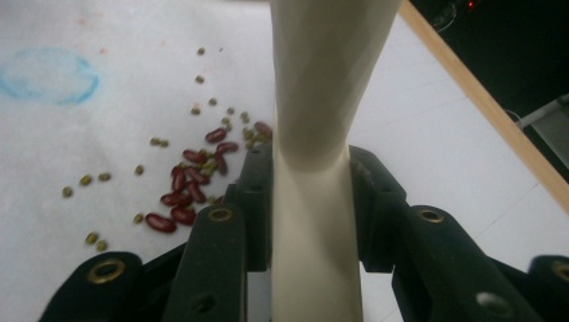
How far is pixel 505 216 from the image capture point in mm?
264

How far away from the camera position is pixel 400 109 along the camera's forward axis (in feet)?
0.94

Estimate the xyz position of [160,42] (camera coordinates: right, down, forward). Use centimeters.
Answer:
(-9.3, -9.0, 21.9)

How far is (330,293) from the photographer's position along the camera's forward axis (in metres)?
0.08

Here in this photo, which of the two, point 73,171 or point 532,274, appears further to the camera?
point 73,171

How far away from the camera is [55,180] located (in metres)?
0.15

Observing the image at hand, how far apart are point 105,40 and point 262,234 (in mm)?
199

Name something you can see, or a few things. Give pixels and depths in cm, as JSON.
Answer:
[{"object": "cream brush handle", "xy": [316, 201], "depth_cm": 9.2}]

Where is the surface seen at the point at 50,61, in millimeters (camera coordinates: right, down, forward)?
(-145, -63, 180)

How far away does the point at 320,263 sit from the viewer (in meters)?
0.08

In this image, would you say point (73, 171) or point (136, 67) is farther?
point (136, 67)

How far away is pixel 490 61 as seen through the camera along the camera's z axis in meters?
1.46

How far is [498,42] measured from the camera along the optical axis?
1426 mm

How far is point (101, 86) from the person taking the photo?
18.4 centimetres

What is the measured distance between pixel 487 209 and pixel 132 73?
0.31 metres

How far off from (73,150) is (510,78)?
1766 mm

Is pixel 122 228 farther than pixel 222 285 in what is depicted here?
Yes

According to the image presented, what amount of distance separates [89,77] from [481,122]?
1.237ft
